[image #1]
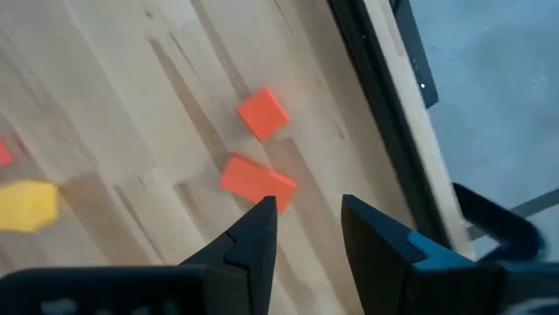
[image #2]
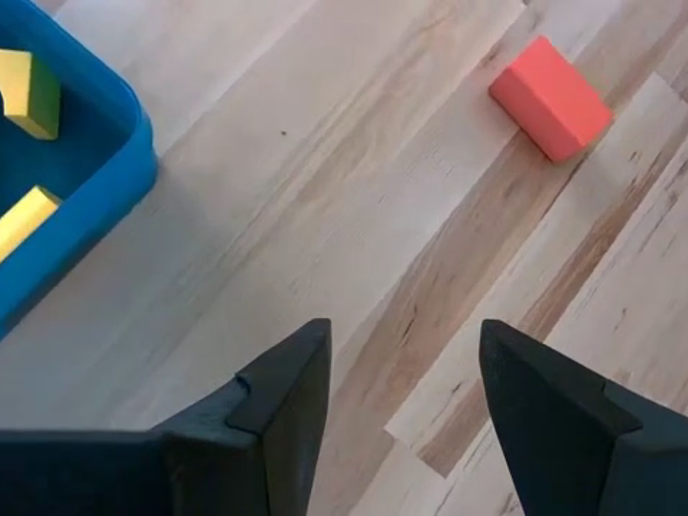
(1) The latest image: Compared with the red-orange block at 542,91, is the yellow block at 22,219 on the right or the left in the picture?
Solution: Left.
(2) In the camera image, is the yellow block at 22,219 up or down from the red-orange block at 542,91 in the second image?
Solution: Down.
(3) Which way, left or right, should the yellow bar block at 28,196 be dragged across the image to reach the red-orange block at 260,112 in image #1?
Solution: Right.
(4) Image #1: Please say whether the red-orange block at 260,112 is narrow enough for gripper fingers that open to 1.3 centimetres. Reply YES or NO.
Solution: NO.
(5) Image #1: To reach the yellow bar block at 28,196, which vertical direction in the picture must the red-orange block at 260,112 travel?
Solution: Down.
